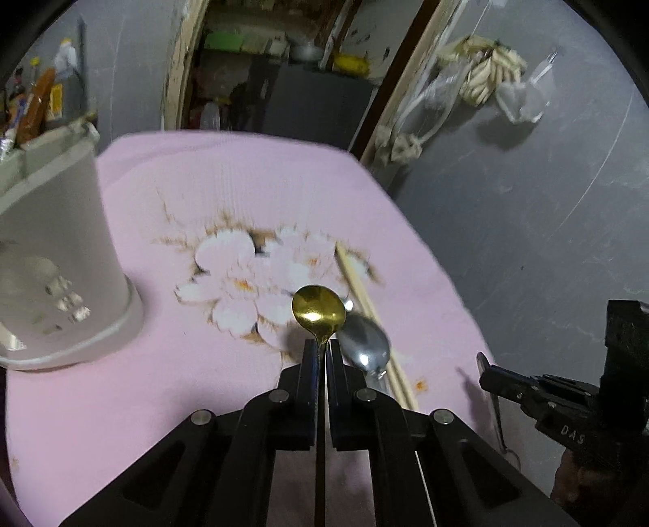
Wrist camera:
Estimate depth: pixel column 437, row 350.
Pixel column 437, row 350 sits about 209 millimeters away.
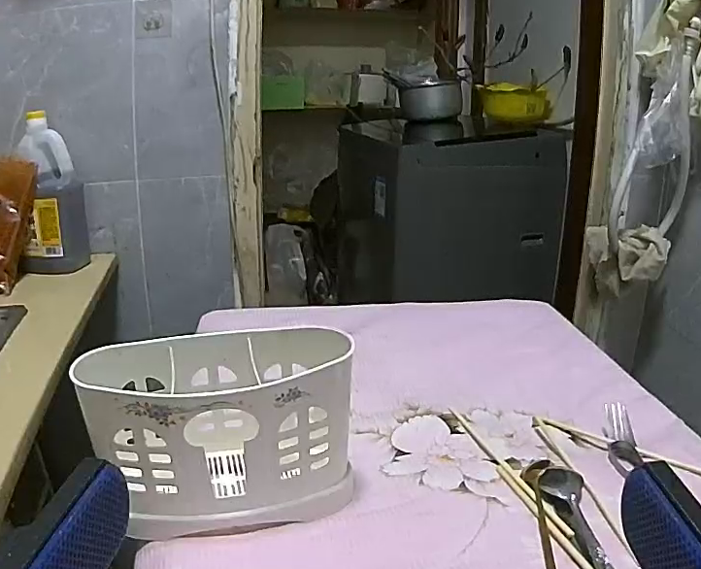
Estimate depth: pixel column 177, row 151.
Pixel column 177, row 151 sits about 930 millimeters away.
